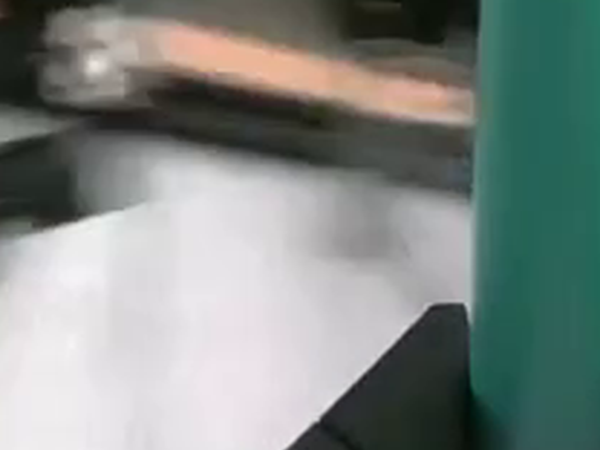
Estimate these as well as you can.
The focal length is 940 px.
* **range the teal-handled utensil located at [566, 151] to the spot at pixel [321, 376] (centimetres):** 45
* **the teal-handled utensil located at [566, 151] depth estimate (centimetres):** 8
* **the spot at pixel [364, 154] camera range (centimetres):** 71
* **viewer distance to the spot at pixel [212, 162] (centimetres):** 65
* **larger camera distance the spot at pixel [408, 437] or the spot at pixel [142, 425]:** spot at pixel [142, 425]
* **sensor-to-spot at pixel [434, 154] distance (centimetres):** 74
